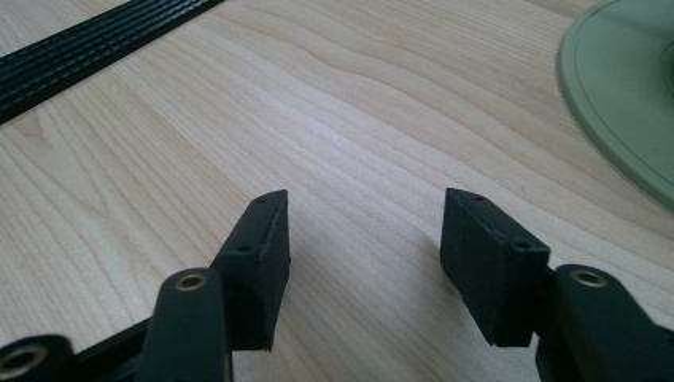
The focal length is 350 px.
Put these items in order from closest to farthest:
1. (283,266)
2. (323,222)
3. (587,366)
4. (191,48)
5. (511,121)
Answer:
(587,366) < (283,266) < (323,222) < (511,121) < (191,48)

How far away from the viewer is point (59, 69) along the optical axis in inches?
5.93

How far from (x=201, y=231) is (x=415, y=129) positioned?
87 millimetres

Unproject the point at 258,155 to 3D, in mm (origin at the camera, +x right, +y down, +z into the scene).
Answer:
(-29, -13, 130)

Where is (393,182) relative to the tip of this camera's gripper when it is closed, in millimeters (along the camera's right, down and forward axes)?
(11, -10, 11)

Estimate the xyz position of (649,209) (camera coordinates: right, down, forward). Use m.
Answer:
(0.107, 0.006, 0.117)

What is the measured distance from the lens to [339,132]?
0.14 metres

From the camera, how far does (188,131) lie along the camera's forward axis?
0.14 meters

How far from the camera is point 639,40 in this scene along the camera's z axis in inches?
6.16

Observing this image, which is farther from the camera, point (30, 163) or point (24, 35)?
point (24, 35)

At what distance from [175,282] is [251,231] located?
0.02m

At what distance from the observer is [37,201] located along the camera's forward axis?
0.12 m

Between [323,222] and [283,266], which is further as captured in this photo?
[323,222]

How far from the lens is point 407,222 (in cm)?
11.5

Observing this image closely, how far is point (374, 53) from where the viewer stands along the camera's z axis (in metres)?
0.16

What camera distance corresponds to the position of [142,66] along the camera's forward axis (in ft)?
0.52

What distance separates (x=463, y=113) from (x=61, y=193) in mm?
154

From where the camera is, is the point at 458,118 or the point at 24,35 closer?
the point at 458,118

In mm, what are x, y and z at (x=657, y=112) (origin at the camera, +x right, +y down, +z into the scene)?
(125, -31, 134)

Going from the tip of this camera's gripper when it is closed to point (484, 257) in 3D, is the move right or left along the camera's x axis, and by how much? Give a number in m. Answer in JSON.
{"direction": "right", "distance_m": 0.022}

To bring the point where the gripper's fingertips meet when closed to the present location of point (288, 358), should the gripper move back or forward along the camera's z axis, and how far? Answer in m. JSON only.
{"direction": "back", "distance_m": 0.019}

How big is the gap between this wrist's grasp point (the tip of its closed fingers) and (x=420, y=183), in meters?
0.03

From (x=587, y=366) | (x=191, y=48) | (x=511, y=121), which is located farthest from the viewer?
(x=191, y=48)

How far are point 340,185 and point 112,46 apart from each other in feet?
0.42

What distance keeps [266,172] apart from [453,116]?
0.08 m

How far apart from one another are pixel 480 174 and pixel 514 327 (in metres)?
0.07

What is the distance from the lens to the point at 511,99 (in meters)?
0.14
